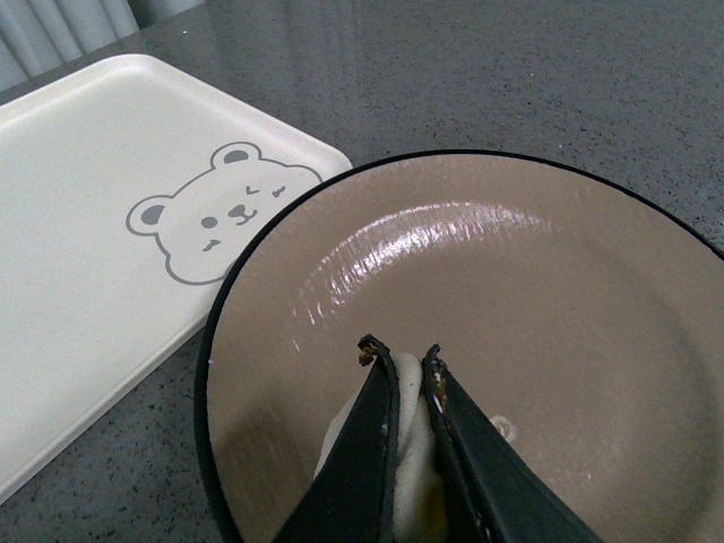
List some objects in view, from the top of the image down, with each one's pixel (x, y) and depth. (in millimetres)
white bear tray: [131, 186]; 302 mm
beige plate: [575, 311]; 198 mm

